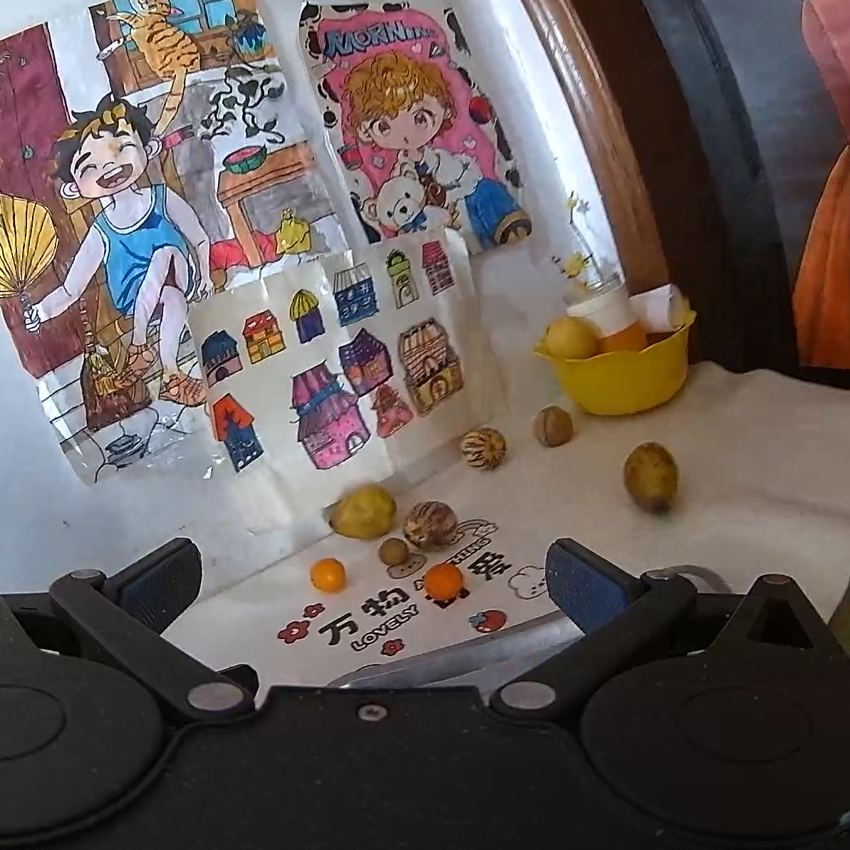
**For the log: distance between the smaller brown-speckled round fruit near (432,523) and the round yellow plastic bowl near (618,382), in cm? Number only.**
27.2

**For the log: distance between the yellow-green oval fruit near (650,469) and the small brown round fruit near (392,552), in cm? Number only.**
25.3

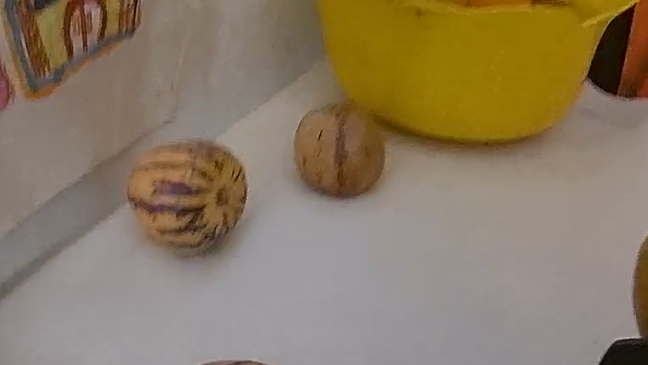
**For the log: distance between the yellow bowl near (435,69) and the striped fruit near (186,191), in cm? Number only.**
15.1

